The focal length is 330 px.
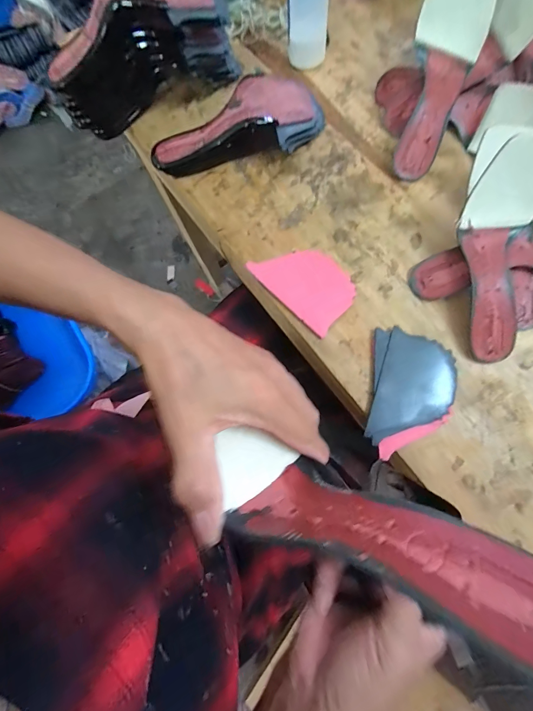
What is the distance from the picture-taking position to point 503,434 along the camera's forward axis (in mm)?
358

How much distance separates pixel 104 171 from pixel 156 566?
1530 millimetres

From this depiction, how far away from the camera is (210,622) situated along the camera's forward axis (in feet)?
0.707

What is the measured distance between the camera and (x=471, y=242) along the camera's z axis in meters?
0.365

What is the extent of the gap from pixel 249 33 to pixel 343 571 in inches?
29.41

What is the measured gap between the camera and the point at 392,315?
0.398m

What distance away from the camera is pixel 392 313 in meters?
0.399

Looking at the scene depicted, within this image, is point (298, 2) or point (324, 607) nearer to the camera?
point (324, 607)

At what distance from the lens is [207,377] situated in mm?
194

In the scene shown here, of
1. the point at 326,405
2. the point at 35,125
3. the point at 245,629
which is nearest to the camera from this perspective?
the point at 245,629

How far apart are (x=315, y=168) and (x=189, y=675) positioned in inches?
20.56

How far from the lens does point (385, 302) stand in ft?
1.319

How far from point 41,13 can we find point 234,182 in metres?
1.580

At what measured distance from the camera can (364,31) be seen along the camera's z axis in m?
0.512

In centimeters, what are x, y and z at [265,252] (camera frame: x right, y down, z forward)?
(0.1, -13.7, 42.7)

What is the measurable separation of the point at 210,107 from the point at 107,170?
105.0cm

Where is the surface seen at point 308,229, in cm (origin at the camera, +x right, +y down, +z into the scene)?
(5.7, -17.2, 43.4)

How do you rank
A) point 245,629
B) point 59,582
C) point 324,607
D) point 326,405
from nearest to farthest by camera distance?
point 59,582 → point 324,607 → point 245,629 → point 326,405

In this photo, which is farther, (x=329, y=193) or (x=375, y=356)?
(x=329, y=193)

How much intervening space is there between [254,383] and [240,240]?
28.6 cm

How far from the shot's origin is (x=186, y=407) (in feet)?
0.614

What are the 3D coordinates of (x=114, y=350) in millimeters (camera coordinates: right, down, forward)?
(-491, -21, 1119)

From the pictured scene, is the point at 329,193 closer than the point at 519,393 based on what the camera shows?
No
